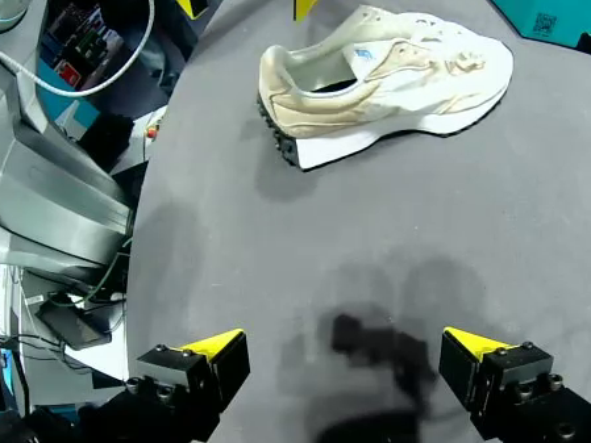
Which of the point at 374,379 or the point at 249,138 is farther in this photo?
the point at 249,138

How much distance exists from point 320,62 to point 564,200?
0.955 feet

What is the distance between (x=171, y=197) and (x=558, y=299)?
1.483 ft

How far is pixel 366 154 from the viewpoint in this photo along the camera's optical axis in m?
0.272

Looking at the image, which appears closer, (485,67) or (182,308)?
(485,67)

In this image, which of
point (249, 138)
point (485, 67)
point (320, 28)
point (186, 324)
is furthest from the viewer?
point (320, 28)

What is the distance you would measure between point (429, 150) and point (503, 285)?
0.498 feet

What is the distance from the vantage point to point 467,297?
0.647 ft

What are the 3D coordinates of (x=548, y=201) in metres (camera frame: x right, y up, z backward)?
(0.249, 0.024, -0.193)

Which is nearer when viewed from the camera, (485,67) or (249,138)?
(485,67)

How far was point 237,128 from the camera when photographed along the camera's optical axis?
0.343 meters

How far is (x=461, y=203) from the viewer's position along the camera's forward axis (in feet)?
0.739

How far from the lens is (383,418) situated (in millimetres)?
185

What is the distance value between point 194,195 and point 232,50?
0.951 feet

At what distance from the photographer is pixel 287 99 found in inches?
8.75

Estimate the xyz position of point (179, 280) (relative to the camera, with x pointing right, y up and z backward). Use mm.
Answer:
(-135, -65, -295)

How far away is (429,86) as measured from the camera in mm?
209

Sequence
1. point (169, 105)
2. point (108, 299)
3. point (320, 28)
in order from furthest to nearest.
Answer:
point (108, 299), point (169, 105), point (320, 28)

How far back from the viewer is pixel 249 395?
0.751 feet

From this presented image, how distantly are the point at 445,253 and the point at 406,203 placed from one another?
2.34 inches

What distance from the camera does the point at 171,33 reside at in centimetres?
105.2

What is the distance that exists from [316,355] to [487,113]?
12.37 inches

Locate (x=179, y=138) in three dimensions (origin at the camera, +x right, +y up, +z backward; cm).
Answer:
(-17.6, 12.2, -37.9)
